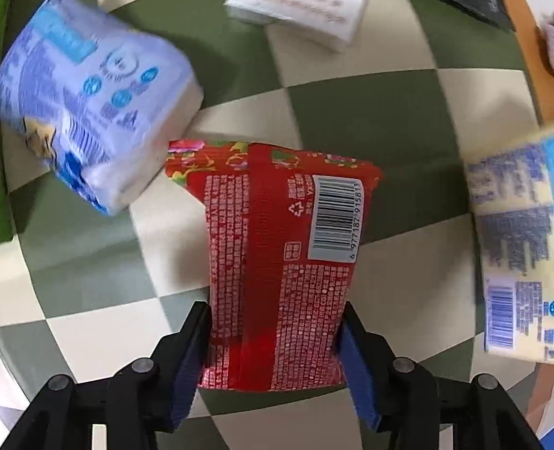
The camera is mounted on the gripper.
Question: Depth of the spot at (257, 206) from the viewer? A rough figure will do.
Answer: about 3 inches

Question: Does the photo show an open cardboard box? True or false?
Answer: false

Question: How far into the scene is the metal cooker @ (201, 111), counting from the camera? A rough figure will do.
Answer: I don't see the metal cooker anywhere in the frame.

